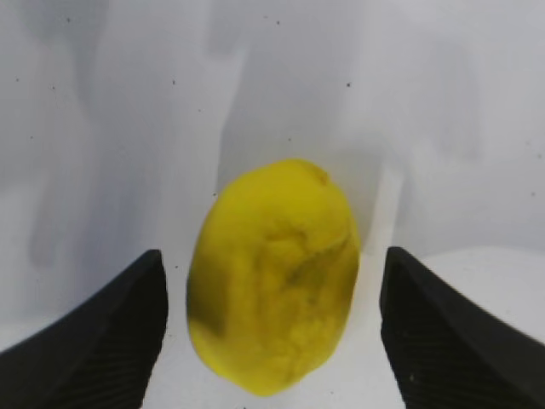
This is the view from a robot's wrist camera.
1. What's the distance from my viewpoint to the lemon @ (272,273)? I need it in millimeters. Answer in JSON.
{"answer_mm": 113}
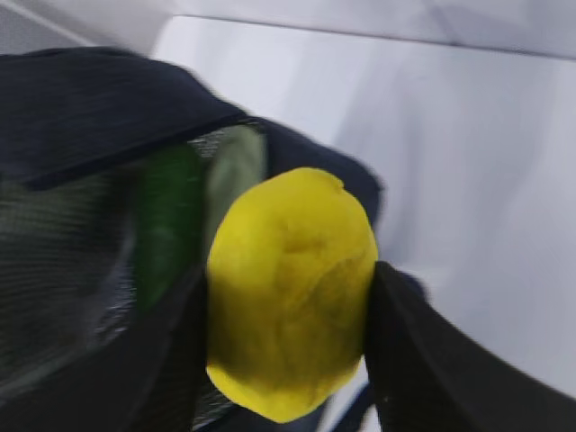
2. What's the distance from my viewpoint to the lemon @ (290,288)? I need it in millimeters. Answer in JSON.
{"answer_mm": 104}
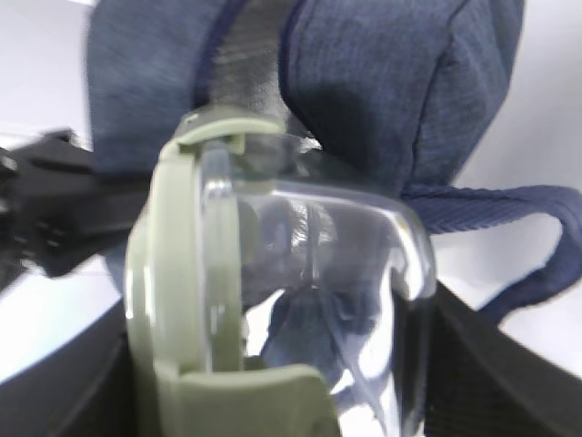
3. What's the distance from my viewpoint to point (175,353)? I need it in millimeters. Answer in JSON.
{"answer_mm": 72}
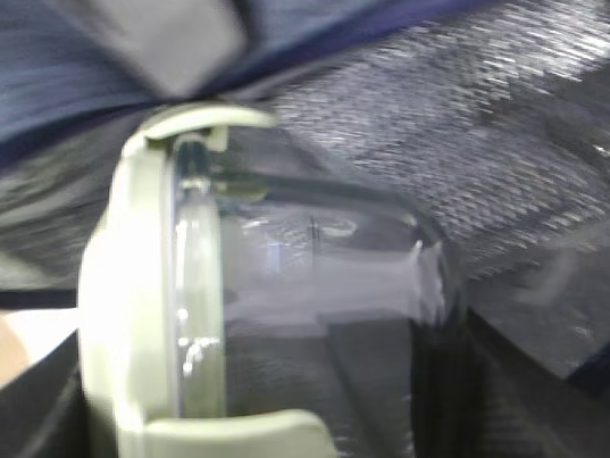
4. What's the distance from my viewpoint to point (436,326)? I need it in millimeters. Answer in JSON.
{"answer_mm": 107}
